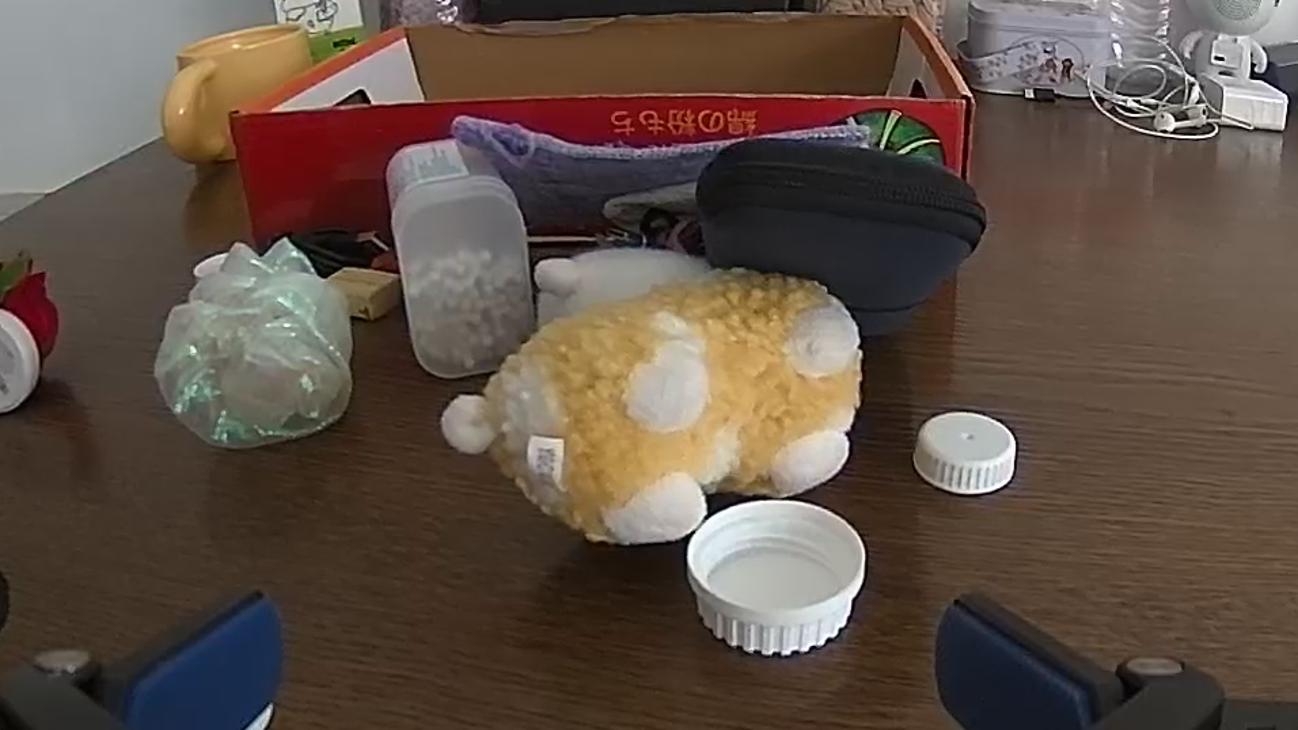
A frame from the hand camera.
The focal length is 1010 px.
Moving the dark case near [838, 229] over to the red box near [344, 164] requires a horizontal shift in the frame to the left.
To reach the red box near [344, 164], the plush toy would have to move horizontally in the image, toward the left.
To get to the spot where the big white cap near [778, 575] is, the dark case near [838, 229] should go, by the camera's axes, 16 mm to the left, 80 mm down and 13 mm back.
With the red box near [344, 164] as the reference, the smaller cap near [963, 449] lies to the right in the picture.
